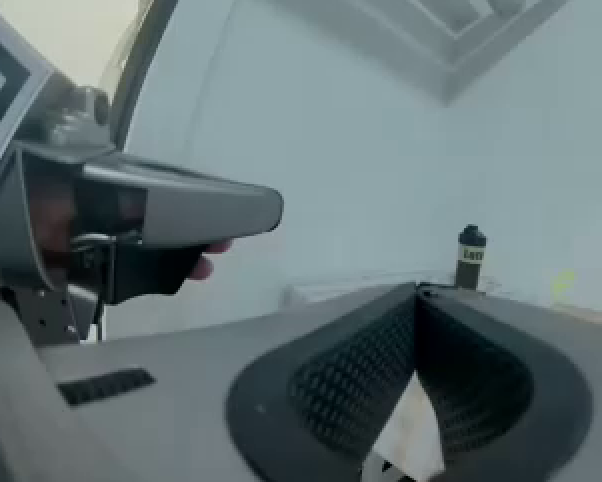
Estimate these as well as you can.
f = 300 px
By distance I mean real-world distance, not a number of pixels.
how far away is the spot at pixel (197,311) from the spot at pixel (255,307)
Around 15cm

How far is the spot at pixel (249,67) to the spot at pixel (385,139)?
Around 50cm

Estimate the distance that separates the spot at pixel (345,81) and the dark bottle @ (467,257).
Around 65cm

